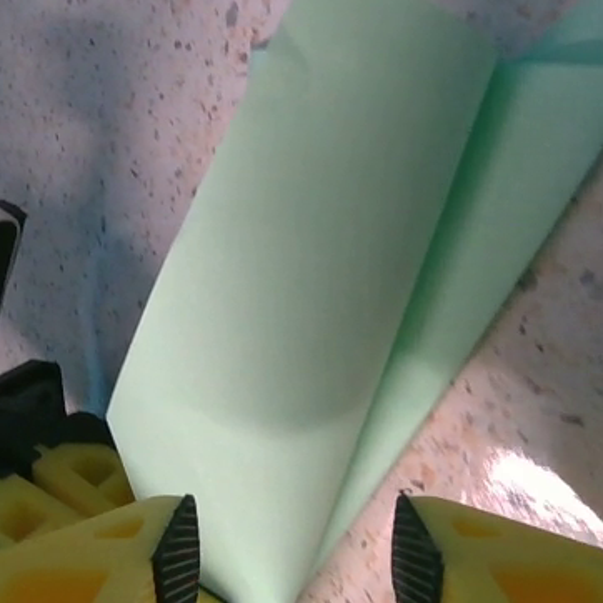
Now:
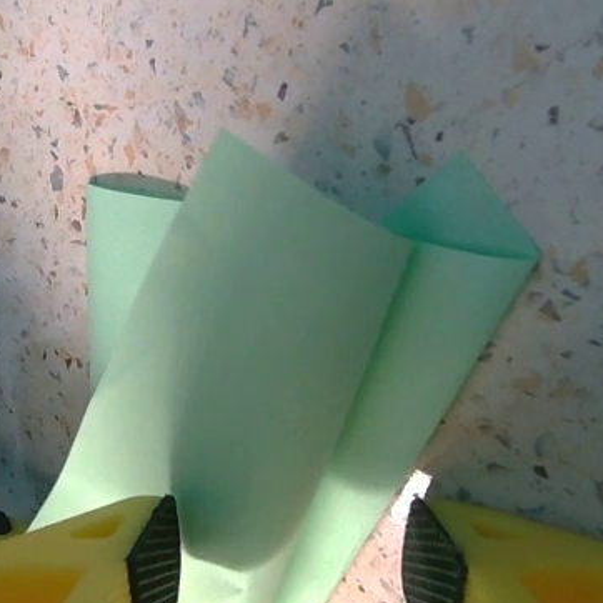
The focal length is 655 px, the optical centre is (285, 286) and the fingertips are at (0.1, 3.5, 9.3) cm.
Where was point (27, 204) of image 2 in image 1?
[201, 44]
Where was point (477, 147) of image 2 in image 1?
out of view
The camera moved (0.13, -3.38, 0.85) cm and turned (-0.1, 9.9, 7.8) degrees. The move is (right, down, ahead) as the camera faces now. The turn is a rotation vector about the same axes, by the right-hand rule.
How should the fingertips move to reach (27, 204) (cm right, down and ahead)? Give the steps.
In image 1: (201, 44)
Lens distortion: small
Without the rotation = (201, 44) rotated by (0.1, -9.9, -7.8) degrees = (48, 54)
Shift in y = 54 − 204 = -150 px
Pixels from centre = 54 − 286 = -232 px
Depth = (focal length × move down − pixels from centre × move ahead) / shift = (655 × (-3.38) − (-232) × 0.85) / (-150) = (-2213.9 − (-197.2)) / (-150) = -2016.7 / (-150) = 13.4 cm
Right of the camera = (x − centre x) × depth / focal length = (27 − 285) × 13.4 / 655 = -5.3 cm
Down from the camera = (y − centre y) × depth / focal length = (204 − 286) × 13.4 / 655 = -1.7 cm
From the fingertips = (right, down, depth) − fingertips = (-5.3, -1.7, 13.4) − (0.1, 3.5, 9.3) = (-5.4, -5.2, 4.1) cm
Would the fingertips close on that exact spot? no
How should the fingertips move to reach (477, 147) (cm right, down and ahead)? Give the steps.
In image 1: out of view, so can't triangulate
Estimated depth ≈ 7.4 cm
Right of the camera = (x − centre x) × depth / focal length = (477 − 285) × 7.4 / 655 = 2.2 cm
Down from the camera = (y − centre y) × depth / focal length = (147 − 286) × 7.4 / 655 = -1.6 cm
From the fingertips = (right, down, depth) − fingertips = (2.2, -1.6, 7.4) − (0.1, 3.5, 9.3) = (2.1, -5.1, -1.9) cm
Would the fingertips close on that exact spot? no
